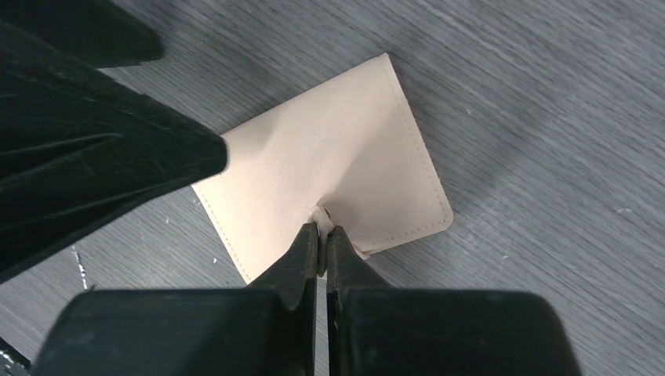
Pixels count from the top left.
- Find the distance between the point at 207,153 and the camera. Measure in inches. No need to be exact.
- around 4 in
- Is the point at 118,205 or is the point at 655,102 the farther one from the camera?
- the point at 655,102
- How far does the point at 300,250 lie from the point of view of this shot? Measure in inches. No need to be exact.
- around 4 in
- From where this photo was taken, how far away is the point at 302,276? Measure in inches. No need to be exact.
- around 3 in
